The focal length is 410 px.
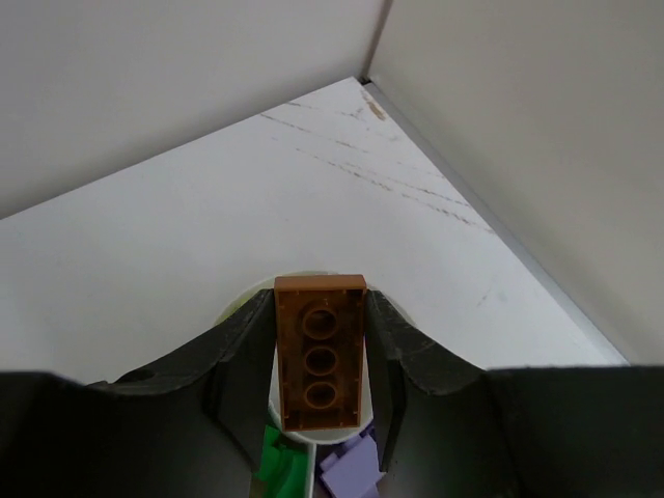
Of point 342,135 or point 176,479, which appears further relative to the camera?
point 342,135

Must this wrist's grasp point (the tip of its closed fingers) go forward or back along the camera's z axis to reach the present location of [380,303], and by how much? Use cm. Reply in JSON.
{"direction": "back", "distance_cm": 2.3}

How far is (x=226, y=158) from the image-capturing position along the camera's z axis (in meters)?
0.40

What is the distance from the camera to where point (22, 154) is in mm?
322

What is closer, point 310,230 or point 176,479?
point 176,479

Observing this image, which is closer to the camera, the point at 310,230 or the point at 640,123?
the point at 640,123

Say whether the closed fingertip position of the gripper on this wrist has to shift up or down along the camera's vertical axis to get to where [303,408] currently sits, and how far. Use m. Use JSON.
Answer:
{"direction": "down", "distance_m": 0.043}

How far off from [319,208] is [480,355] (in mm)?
202

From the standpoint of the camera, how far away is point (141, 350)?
12.43 inches

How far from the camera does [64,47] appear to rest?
0.910ft

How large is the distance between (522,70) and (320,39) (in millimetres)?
204

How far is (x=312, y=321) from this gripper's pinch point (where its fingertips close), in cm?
1.0

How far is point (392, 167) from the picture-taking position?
1.423 feet

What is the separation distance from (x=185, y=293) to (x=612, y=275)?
0.39 metres

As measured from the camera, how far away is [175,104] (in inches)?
14.84

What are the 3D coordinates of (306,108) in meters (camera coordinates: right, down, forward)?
(-0.031, -0.163, 0.450)

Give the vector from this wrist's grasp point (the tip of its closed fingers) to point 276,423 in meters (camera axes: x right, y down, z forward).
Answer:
(-0.030, 0.086, 0.096)

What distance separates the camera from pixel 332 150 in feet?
1.41

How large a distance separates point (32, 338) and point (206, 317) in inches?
5.07

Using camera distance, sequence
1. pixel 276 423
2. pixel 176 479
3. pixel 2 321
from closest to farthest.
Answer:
pixel 176 479 → pixel 276 423 → pixel 2 321

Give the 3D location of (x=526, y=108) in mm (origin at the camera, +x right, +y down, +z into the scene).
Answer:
(172, -131, 361)

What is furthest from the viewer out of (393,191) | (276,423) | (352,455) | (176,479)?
(393,191)

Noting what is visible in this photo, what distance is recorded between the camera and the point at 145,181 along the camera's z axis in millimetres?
379

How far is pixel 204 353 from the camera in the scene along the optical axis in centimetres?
8.9

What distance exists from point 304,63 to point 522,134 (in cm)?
23.7

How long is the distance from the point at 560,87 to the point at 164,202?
355 mm

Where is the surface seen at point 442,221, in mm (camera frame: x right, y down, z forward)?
(110, -34, 415)
